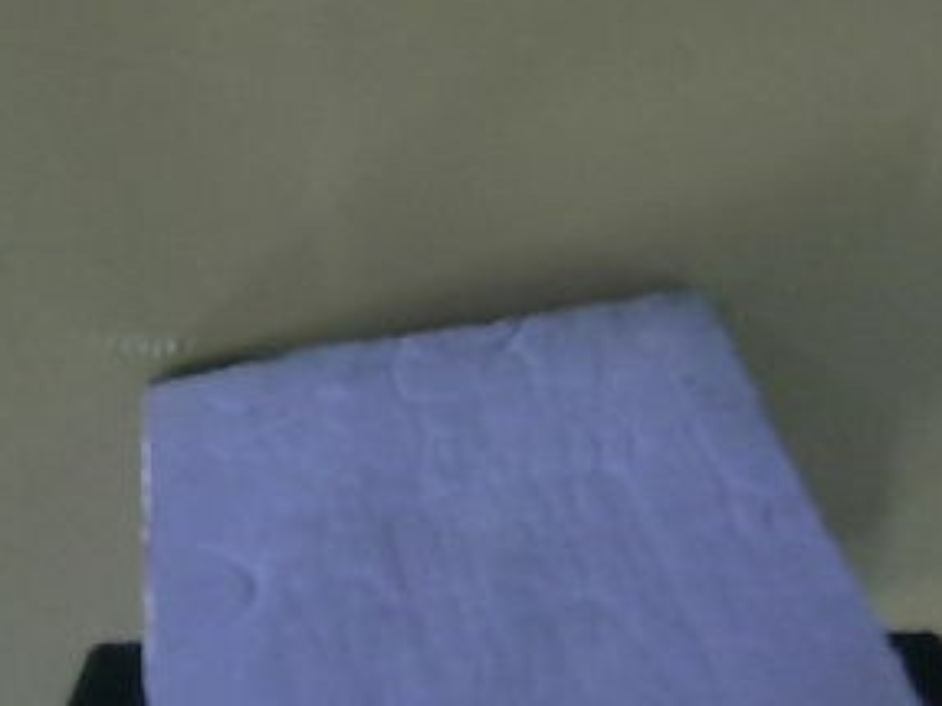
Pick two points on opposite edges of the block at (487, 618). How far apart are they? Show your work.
Actual size ≈ 6.2 cm
Opposite edges: (146, 618), (874, 618)
Size in pixels = 874 - 146 = 728 px
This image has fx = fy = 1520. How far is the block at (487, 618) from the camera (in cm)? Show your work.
Distance from the camera = focal length × actual size / size in pixels = 1520 × 6.2 / 728 = 12.9 cm
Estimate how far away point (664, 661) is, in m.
0.12
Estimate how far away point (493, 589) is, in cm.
13.2
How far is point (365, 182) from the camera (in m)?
0.16
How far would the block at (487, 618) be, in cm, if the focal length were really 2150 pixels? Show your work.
Distance from the camera = focal length × actual size / size in pixels = 2150 × 6.2 / 728 = 18.3 cm
